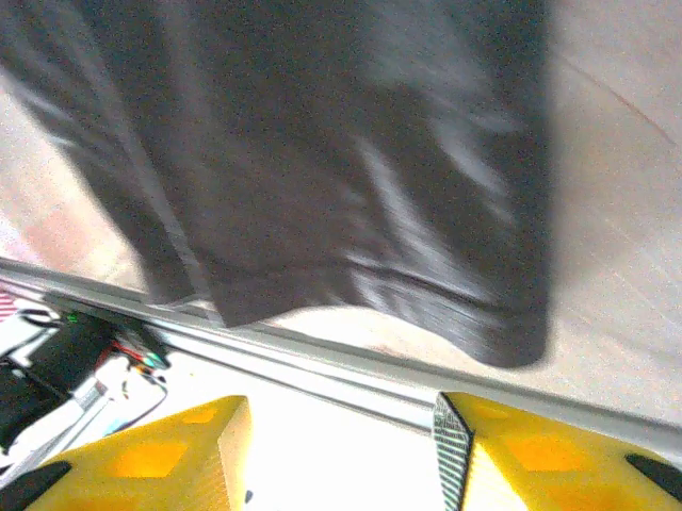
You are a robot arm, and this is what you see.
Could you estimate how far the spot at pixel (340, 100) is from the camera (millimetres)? Depth: 116 mm.
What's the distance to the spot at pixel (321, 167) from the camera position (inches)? It's roughly 5.2 in from the lens.
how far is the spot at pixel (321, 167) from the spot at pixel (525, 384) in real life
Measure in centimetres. It's about 11.7 cm.
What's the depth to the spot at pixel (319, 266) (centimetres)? Depth: 16.3 cm.
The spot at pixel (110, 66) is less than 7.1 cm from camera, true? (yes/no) no
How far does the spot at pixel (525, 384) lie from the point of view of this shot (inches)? Approximately 6.5 in.
